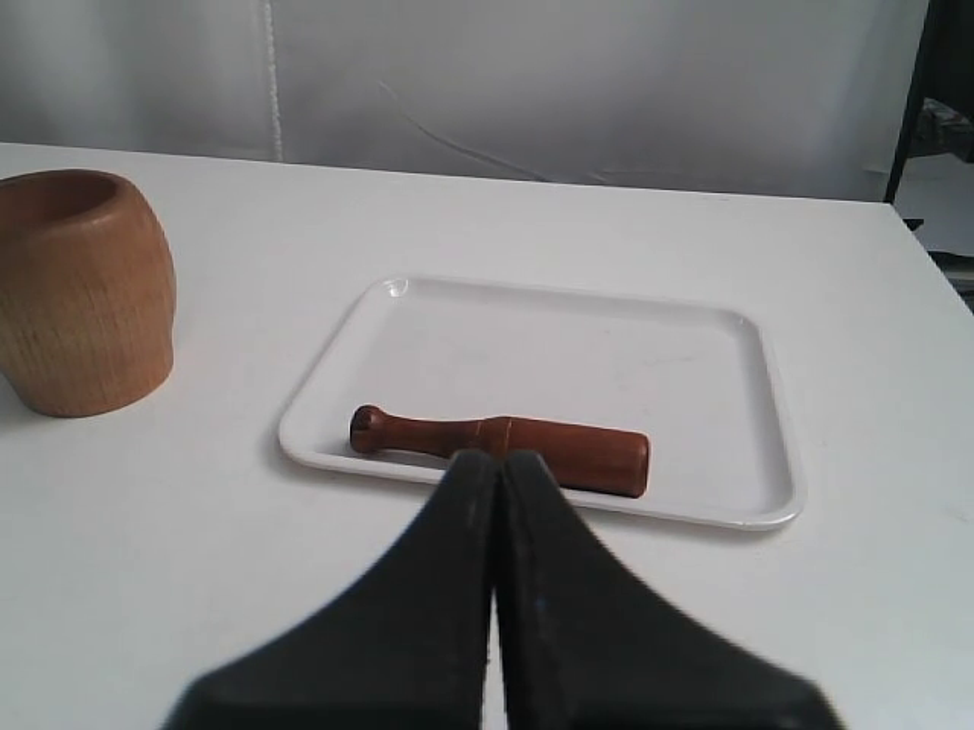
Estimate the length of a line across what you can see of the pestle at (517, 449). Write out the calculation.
Physical span: about 14.9 cm
Edge pixels: (350, 427), (648, 467)
Apparent span = sqrt((648 - 350)^2 + (467 - 427)^2) = 301 px
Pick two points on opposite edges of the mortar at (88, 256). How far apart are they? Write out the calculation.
Physical span: about 13.2 cm
Edge pixels: (88, 171), (88, 415)
Apparent span = 415 - 171 = 244 px
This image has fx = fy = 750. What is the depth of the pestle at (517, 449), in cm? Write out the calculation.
Depth = focal length * physical span / apparent span = 750 * 14.9 / 301 = 37.1 cm
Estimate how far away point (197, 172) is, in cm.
71.6
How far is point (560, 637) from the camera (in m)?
0.065
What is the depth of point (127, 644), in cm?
29.9
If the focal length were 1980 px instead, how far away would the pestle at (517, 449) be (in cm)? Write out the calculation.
Depth = focal length * physical span / apparent span = 1980 * 14.9 / 301 = 98.0 cm
